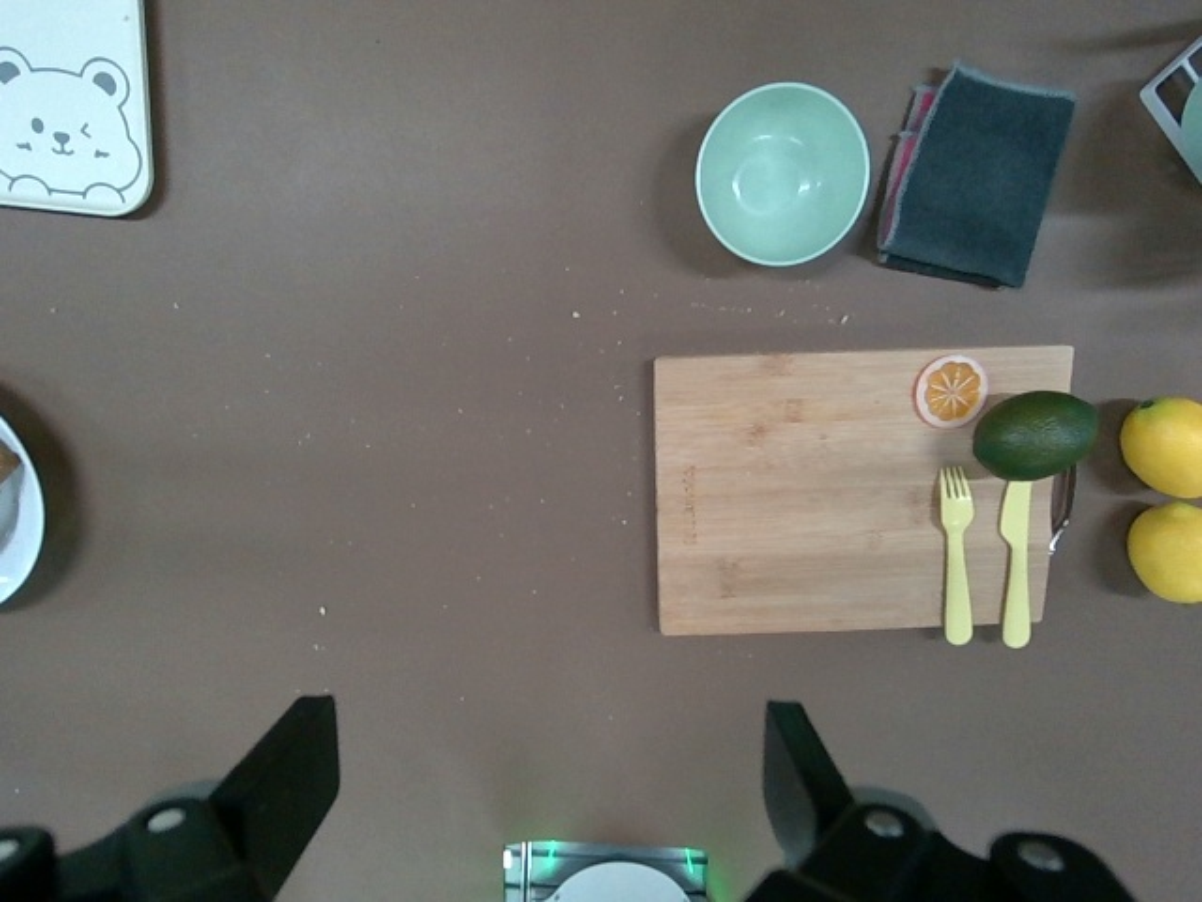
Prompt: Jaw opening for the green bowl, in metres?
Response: 0.118 m

